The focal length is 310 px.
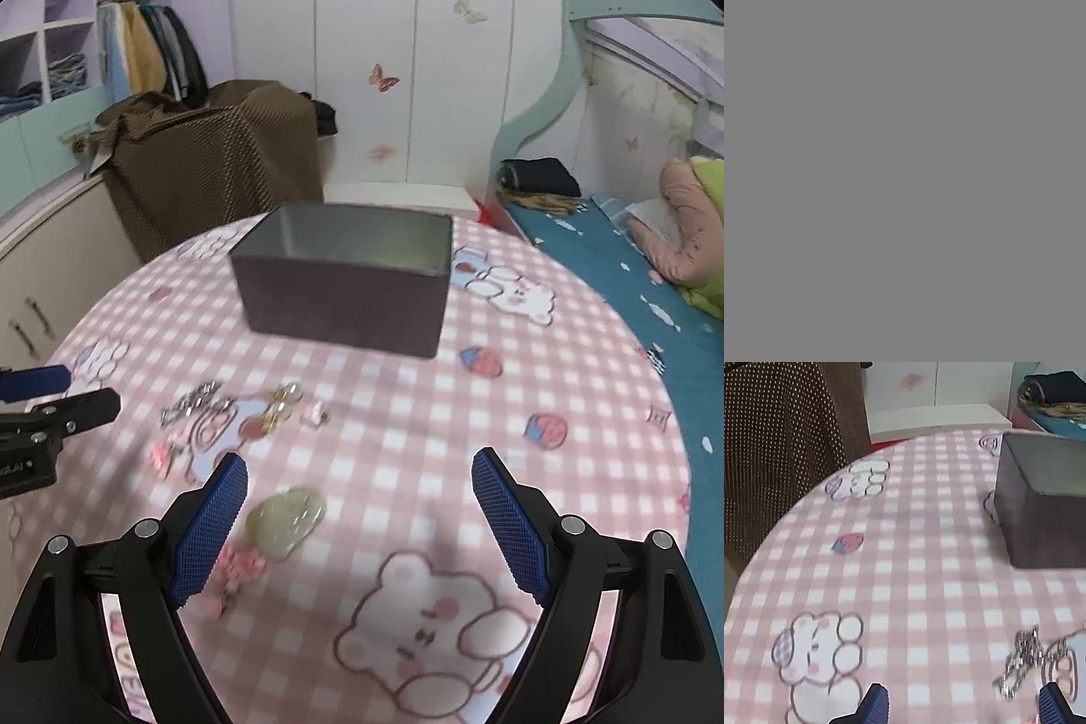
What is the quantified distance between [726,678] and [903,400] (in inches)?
58.65

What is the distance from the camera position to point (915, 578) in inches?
8.68

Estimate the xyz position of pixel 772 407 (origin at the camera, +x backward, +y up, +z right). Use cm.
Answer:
(-64.7, 33.0, -31.9)

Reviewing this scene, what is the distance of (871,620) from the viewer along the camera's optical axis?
19.8 centimetres

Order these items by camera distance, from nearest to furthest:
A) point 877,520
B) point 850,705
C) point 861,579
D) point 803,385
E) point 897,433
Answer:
point 850,705, point 861,579, point 877,520, point 803,385, point 897,433

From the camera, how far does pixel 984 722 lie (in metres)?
0.141

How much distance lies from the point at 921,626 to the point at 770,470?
716 millimetres

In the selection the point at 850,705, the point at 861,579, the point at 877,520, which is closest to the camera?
the point at 850,705

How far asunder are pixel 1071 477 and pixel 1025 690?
20.3 centimetres

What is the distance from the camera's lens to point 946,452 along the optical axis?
360mm

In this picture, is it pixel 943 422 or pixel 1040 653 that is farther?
pixel 943 422

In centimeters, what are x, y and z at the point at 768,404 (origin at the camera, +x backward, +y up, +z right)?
(-64.3, 33.6, -33.0)

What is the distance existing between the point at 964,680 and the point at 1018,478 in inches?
5.19

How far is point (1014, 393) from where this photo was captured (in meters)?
1.402

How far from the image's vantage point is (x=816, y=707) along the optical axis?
0.157m

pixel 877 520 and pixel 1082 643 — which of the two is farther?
pixel 877 520

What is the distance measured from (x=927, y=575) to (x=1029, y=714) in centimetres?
11.7

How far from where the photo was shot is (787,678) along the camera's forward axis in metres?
0.172

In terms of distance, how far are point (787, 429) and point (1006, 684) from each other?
0.717 meters

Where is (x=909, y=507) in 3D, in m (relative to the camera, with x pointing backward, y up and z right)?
(-0.283, 0.032, 0.003)

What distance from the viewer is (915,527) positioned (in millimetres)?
262

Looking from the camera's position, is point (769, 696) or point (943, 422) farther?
point (943, 422)

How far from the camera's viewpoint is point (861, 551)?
0.246 meters
